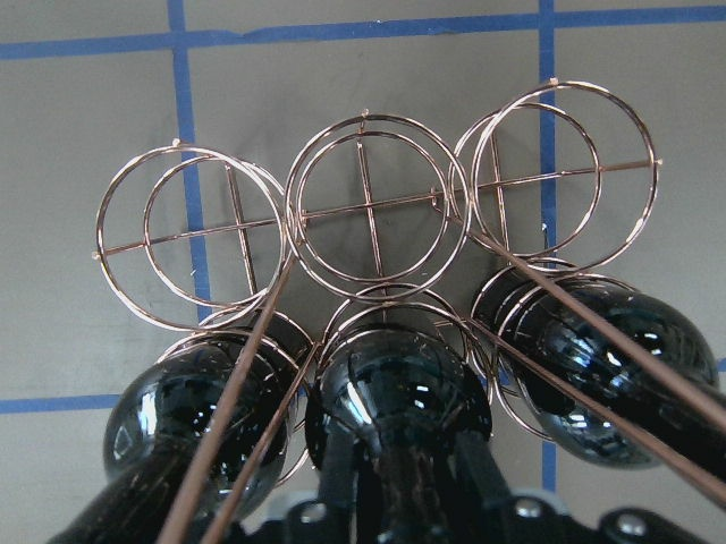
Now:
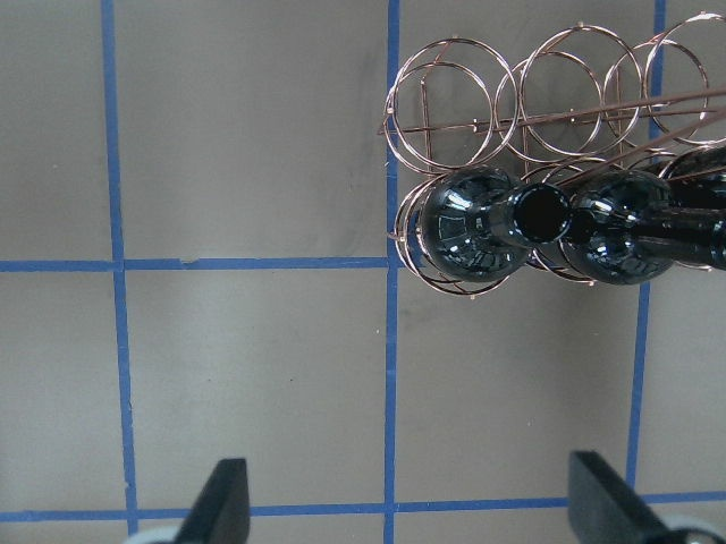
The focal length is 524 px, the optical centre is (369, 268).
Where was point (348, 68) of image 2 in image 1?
[129, 154]
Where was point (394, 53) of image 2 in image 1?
[187, 130]
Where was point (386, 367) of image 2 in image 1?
hidden
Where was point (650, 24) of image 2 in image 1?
[534, 67]
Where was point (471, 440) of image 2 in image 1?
out of view
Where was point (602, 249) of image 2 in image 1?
hidden
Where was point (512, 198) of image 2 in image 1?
moved
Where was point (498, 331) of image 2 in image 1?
hidden
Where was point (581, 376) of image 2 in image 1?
hidden
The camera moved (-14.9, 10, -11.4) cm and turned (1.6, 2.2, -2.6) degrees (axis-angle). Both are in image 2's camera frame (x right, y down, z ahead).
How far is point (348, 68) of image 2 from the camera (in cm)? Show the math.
Match in image 1: (129, 154)
Lens distortion: small
Corrected for the turn = (129, 154) rotated by (-1.6, -2.2, 2.6) degrees = (111, 156)
Disparity in x = 111 - 348 = -237 px
Pixels from centre = 111 - 369 = -258 px
Depth = (focal length × move right - pixels from centre × move ahead) / disparity = (524 × (-14.9) - (-258) × (-11.4)) / (-237) = (-7807.6 - 2941.2) / (-237) = -10748.8 / (-237) = 45.4 cm
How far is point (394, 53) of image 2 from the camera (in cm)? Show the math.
Match in image 1: (187, 130)
Lens distortion: small
Corrected for the turn = (187, 130) rotated by (-1.6, -2.2, 2.6) degrees = (172, 135)
Disparity in x = 172 - 394 = -222 px
Pixels from centre = 172 - 369 = -197 px
Depth = (focal length × move right - pixels from centre × move ahead) / disparity = (524 × (-14.9) - (-197) × (-11.4)) / (-222) = (-7807.6 - 2245.8) / (-222) = -10053.4 / (-222) = 45.3 cm
